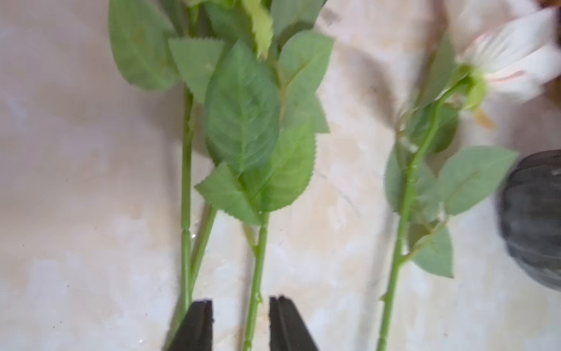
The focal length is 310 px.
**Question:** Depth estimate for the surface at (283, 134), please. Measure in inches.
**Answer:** Seen from the camera, the surface at (283, 134) lies at a depth of 6.5 inches.

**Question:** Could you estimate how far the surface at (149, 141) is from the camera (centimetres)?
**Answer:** The estimated depth of the surface at (149, 141) from the camera is 15.9 centimetres.

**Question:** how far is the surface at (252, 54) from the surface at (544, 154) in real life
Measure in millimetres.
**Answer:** Taking depth into account, the surface at (544, 154) and the surface at (252, 54) are 251 millimetres apart.

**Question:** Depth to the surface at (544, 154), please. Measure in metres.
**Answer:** The depth of the surface at (544, 154) is 0.271 metres.

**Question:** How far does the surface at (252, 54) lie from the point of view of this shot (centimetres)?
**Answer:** Looking through the camera, the surface at (252, 54) is about 14.4 centimetres away.

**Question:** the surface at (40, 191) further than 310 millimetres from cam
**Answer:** No

